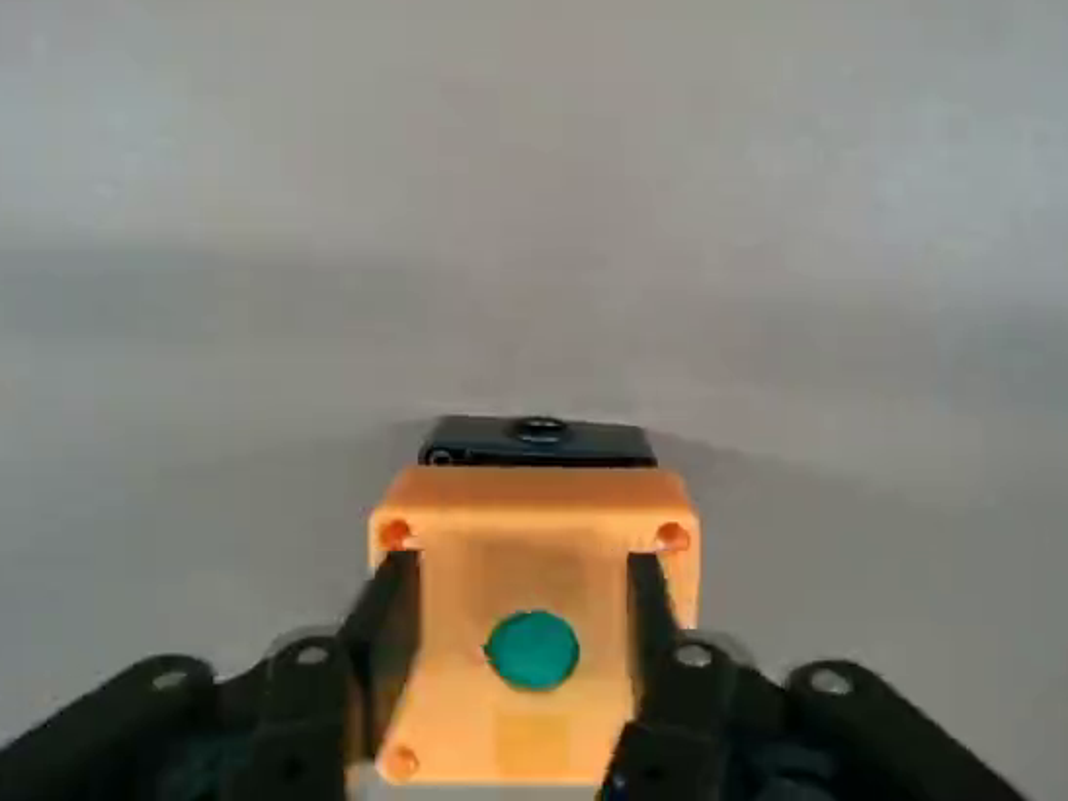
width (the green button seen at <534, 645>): 0.020 meters
